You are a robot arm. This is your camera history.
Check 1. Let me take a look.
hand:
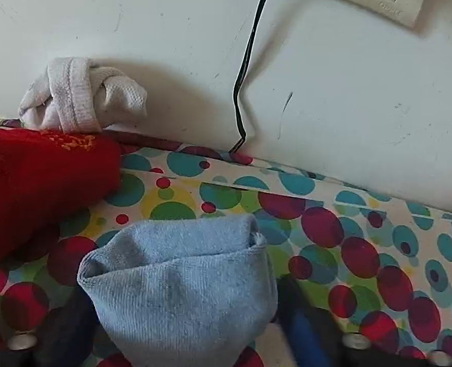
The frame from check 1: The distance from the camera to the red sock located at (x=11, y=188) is 11 cm.
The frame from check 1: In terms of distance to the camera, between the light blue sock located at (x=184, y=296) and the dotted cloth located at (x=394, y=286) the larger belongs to the dotted cloth.
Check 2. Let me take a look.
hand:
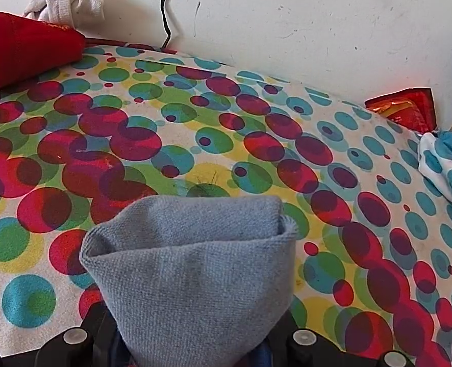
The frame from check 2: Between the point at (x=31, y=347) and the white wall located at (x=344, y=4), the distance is 32 cm.
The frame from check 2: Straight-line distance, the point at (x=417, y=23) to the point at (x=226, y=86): 20 cm.
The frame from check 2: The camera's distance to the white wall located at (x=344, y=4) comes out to 23 cm.
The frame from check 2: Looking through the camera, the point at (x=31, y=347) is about 9 cm away.
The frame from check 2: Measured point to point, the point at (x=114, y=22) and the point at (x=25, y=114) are 13 cm apart.
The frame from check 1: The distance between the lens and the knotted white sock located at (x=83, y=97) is 14 cm.
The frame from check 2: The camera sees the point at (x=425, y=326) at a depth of 14 cm.
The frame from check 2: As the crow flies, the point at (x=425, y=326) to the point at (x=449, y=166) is 14 cm.
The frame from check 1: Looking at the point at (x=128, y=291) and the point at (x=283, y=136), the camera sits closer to the point at (x=128, y=291).
